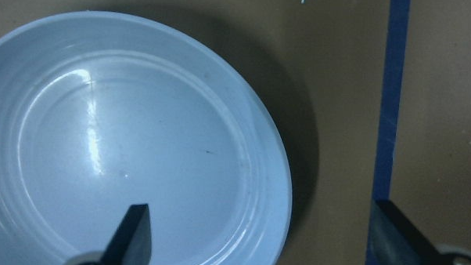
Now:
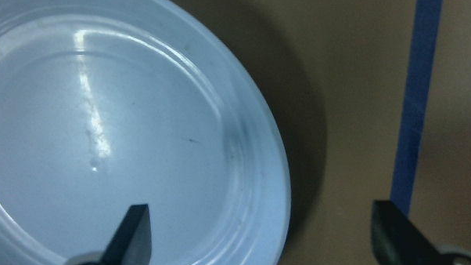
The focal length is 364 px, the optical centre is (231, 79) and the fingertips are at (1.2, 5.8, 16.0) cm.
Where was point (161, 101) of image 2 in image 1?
[183, 119]
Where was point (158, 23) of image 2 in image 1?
[183, 57]
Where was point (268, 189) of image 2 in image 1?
[273, 192]
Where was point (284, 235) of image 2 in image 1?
[287, 229]
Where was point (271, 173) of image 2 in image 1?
[275, 178]
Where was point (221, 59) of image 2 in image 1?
[235, 85]
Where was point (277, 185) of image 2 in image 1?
[280, 188]
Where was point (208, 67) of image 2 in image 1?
[223, 91]
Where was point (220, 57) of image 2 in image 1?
[234, 84]
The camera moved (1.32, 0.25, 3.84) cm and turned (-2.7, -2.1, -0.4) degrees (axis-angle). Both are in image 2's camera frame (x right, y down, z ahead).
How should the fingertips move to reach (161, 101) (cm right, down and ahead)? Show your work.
Same point in image 1: (183, 119)
Lens distortion: small
With the camera's turn undone = (183, 119) rotated by (2.7, 2.1, 0.4) degrees = (196, 101)
Disparity in x = 196 - 161 = 35 px
Pixels from centre = 196 - 231 = -35 px
Depth = (focal length × move right - pixels from centre × move ahead) / disparity = (364 × 1.32 - (-35) × 3.84) / 35 = (480.48 - (-134.4)) / 35 = 614.88 / 35 = 17.6 cm
Right of the camera = (x - centre x) × depth / focal length = (161 - 231) × 17.6 / 364 = -3.4 cm
Down from the camera = (y - centre y) × depth / focal length = (101 - 79) × 17.6 / 364 = 1.1 cm
From the fingertips = (right, down, depth) - fingertips = (-3.4, 1.1, 17.6) - (1.2, 5.8, 16.0) = (-4.6, -4.7, 1.6) cm
Between the fingers? no
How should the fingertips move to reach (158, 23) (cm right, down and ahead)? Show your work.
Same point in image 1: (183, 57)
Lens distortion: small
With the camera's turn undone = (183, 57) rotated by (2.7, 2.1, 0.4) degrees = (197, 40)
Disparity in x = 197 - 158 = 39 px
Pixels from centre = 197 - 231 = -34 px
Depth = (focal length × move right - pixels from centre × move ahead) / disparity = (364 × 1.32 - (-34) × 3.84) / 39 = (480.48 - (-130.56)) / 39 = 611.04 / 39 = 15.7 cm
Right of the camera = (x - centre x) × depth / focal length = (158 - 231) × 15.7 / 364 = -3.1 cm
Down from the camera = (y - centre y) × depth / focal length = (23 - 79) × 15.7 / 364 = -2.4 cm
From the fingertips = (right, down, depth) - fingertips = (-3.1, -2.4, 15.7) - (1.2, 5.8, 16.0) = (-4.3, -8.2, -0.3) cm
Between the fingers? no
